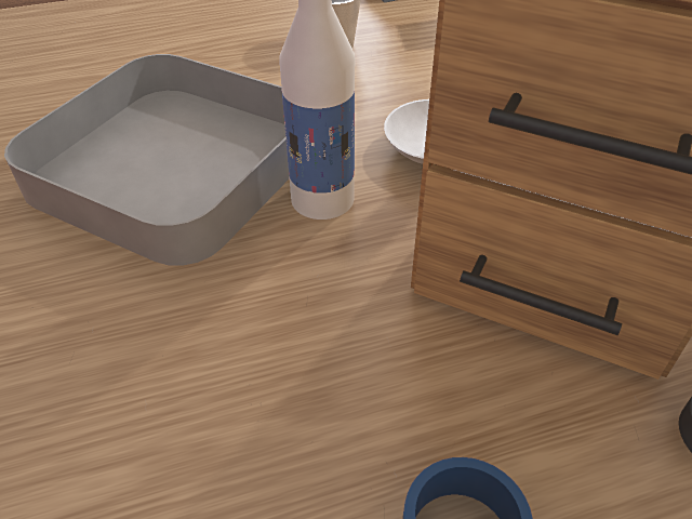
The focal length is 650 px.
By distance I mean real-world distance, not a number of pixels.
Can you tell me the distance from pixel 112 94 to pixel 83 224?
0.789 ft

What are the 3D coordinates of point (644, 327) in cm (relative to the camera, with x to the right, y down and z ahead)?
(25.8, 5.8, 56.2)

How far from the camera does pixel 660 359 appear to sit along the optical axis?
57.8 cm

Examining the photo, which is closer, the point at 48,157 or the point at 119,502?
the point at 119,502

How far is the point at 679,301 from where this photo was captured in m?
0.528

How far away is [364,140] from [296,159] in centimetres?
18.6

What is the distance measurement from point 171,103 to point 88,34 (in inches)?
11.06

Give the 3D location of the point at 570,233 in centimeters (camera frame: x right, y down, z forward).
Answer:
(18.3, -2.2, 53.2)

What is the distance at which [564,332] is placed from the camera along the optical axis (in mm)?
610

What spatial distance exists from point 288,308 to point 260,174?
0.565ft

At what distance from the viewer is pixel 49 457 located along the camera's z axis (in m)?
0.552

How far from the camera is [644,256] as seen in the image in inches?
20.26

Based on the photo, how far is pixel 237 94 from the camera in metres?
0.899

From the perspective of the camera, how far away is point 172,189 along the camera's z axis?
0.794 m

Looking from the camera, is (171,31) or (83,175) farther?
(171,31)

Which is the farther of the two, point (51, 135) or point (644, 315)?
point (51, 135)

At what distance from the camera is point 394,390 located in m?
0.597

